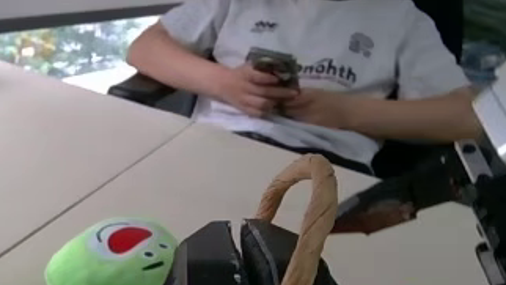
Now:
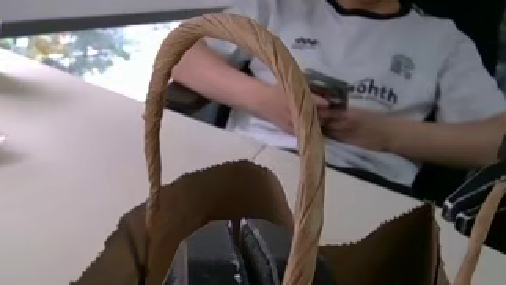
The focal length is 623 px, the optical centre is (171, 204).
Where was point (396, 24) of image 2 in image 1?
[355, 4]
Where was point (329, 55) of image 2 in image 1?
[287, 37]
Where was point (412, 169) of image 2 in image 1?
[372, 146]
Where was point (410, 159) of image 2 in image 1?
[371, 137]
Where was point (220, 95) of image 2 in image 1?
[183, 82]
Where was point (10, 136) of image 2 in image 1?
out of view
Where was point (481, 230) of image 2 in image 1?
moved
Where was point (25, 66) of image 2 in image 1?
out of view
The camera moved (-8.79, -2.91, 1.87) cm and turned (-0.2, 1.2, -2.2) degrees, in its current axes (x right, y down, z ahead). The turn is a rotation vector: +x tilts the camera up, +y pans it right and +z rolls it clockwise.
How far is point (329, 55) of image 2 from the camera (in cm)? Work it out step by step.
In image 1: (287, 37)
Lens distortion: small
With the camera's turn undone = (287, 37) rotated by (0.2, -1.2, 2.2) degrees = (280, 40)
Parallax in x = 280 - 329 = -49 px
Pixels from centre = 280 - 171 = 109 px
Depth = (focal length * move right - pixels from centre * move ahead) / parallax = (623 * (-8.79) - 109 * 1.87) / (-49) = (-5476.17 - 203.83) / (-49) = -5680 / (-49) = 115.9 cm
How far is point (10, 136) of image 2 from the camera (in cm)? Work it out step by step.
In image 1: out of view, so can't triangulate
Depth: about 56.4 cm
